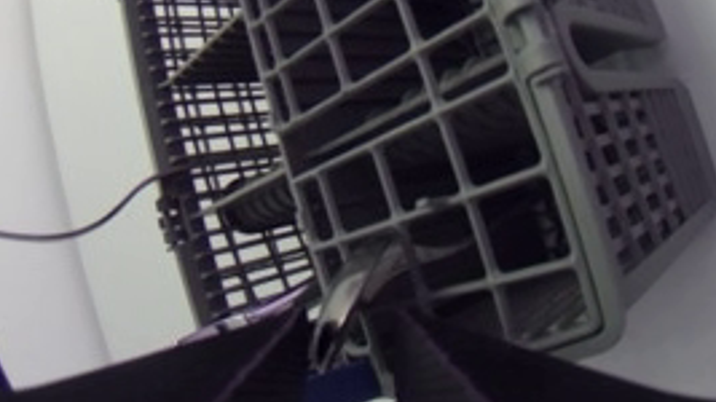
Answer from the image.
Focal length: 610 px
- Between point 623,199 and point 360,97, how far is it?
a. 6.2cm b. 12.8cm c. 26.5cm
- a. 6.2cm
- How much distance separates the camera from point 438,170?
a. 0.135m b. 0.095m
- a. 0.135m
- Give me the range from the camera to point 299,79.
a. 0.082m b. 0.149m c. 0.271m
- b. 0.149m
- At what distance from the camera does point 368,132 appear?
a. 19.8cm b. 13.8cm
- b. 13.8cm
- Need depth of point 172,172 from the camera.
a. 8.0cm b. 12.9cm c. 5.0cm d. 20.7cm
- d. 20.7cm
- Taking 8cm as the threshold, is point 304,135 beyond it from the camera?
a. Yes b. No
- a. Yes
